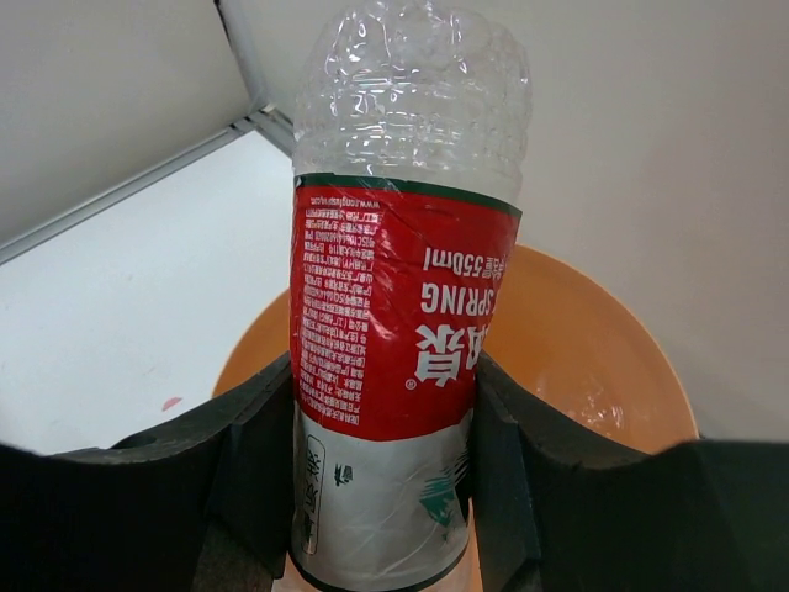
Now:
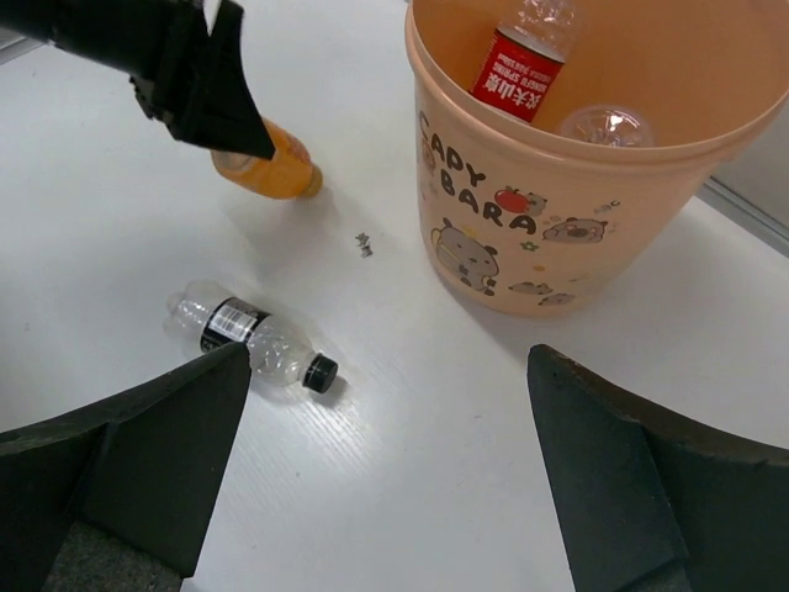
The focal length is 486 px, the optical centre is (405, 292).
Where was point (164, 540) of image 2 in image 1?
on the gripper
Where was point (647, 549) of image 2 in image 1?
on the gripper
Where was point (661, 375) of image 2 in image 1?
out of view
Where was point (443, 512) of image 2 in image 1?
out of view
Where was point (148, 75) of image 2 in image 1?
moved
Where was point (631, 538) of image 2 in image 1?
on the gripper
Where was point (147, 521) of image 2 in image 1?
on the gripper
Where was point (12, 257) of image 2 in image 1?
out of view
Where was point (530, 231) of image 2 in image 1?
out of view
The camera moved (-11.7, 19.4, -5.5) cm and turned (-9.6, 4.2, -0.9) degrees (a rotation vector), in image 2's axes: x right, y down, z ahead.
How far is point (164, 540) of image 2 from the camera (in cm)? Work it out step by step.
Match in image 1: it moves with the camera, so can't triangulate
Depth by eye ≈ 9.9 cm
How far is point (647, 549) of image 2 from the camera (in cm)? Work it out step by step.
Match in image 1: it moves with the camera, so can't triangulate
Depth by eye ≈ 7.6 cm
